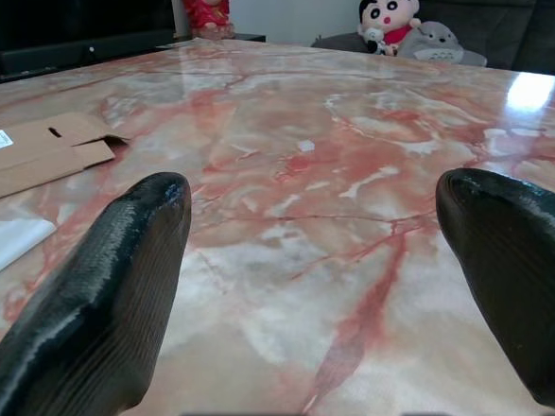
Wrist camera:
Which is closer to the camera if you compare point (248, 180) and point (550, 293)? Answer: point (550, 293)
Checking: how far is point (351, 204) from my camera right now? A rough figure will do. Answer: 29 cm
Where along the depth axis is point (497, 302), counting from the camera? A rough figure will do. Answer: 8 cm
